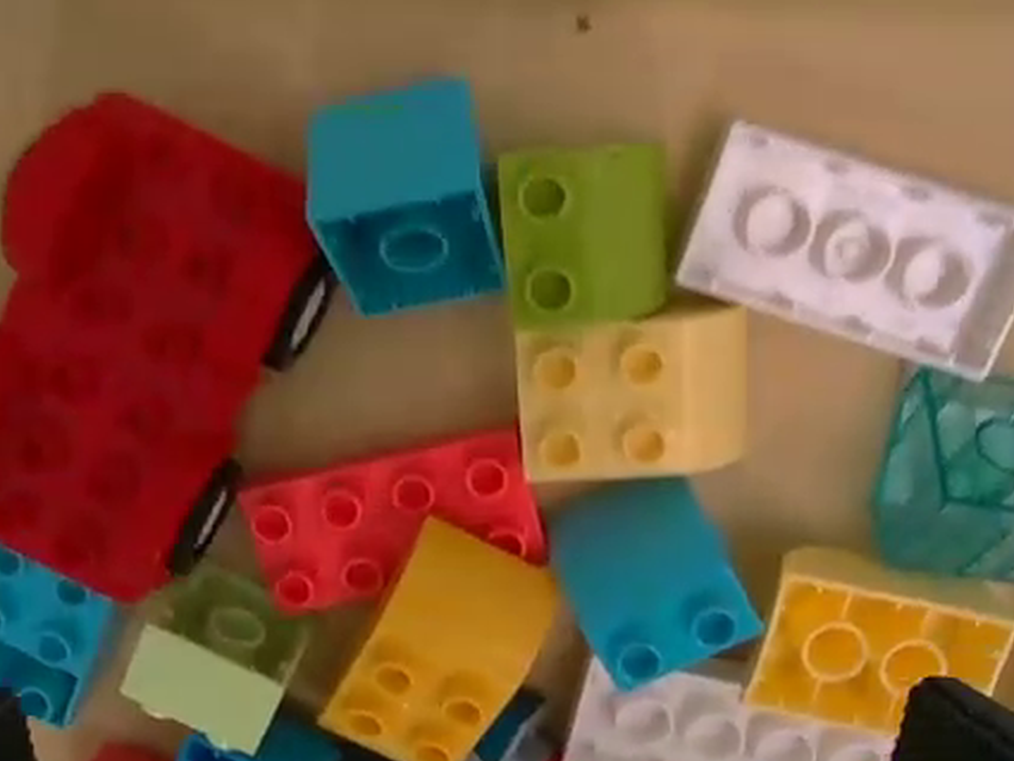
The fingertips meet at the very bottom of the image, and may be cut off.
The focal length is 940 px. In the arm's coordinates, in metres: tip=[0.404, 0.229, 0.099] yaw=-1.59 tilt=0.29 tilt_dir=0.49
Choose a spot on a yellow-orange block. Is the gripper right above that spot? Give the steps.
Yellow-orange block: pixel (444, 640)
Where the gripper would land: (533, 475)
Offset right in the picture ≈ -0.017 m
Offset up in the picture ≈ -0.033 m
Picture right, in the arm's axes = (cos(yaw), sin(yaw)) = (cos(-1.59), sin(-1.59)) = (-0.019, -1.000)
Picture up, in the arm's axes = (-sin(yaw), cos(yaw)) = (1.000, -0.019)
Move = offset right × picture right + offset up × picture up = -0.017 × (-0.019, -1.000) + (-0.033) × (1.000, -0.019) = (-0.033, 0.018) m
Target = tip + move = (0.404, 0.229) + (-0.033, 0.018) = (0.371, 0.247) m
Distance to move = √((-0.033)² + 0.018²) = 0.038 m
Lined up (within 0.02 m)? 0.038 ≥ 0.02, so no
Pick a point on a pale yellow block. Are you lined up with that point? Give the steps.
Pale yellow block: pixel (633, 394)
Where the gripper would land: (533, 475)
Offset right in the picture ≈ 0.020 m
Offset up in the picture ≈ 0.017 m
Picture right, in the arm's axes = (cos(yaw), sin(yaw)) = (cos(-1.59), sin(-1.59)) = (-0.019, -1.000)
Picture up, in the arm's axes = (-sin(yaw), cos(yaw)) = (1.000, -0.019)
Move = offset right × picture right + offset up × picture up = 0.020 × (-0.019, -1.000) + 0.017 × (1.000, -0.019) = (0.017, -0.020) m
Target = tip + move = (0.404, 0.229) + (0.017, -0.020) = (0.421, 0.209) m
Distance to move = √(0.017² + (-0.020)²) = 0.026 m
Lined up (within 0.02 m)? 0.026 ≥ 0.02, so no
